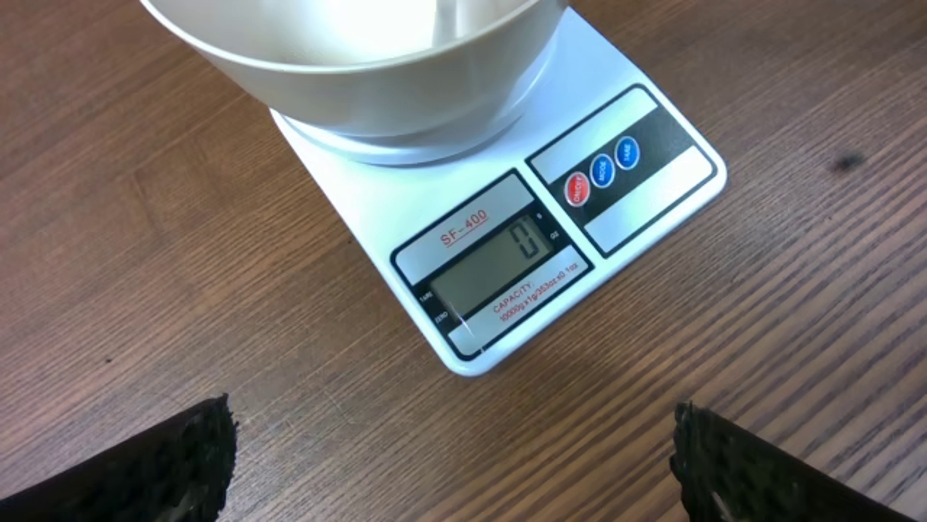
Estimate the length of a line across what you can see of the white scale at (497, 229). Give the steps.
True size: about 15.0 cm
Opposite edges: (366, 251), (630, 62)
Size in the image = sqrt((630 - 366)^2 + (251 - 62)^2) = 325 px
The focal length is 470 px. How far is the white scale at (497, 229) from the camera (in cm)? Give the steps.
Distance from the camera = focal length * true size / size in the image = 470 * 15.0 / 325 = 21.7 cm
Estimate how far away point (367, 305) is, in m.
0.217
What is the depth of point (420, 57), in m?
0.128
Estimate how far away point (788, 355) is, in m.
0.197
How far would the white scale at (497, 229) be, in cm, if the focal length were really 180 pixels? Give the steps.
Distance from the camera = focal length * true size / size in the image = 180 * 15.0 / 325 = 8.3 cm
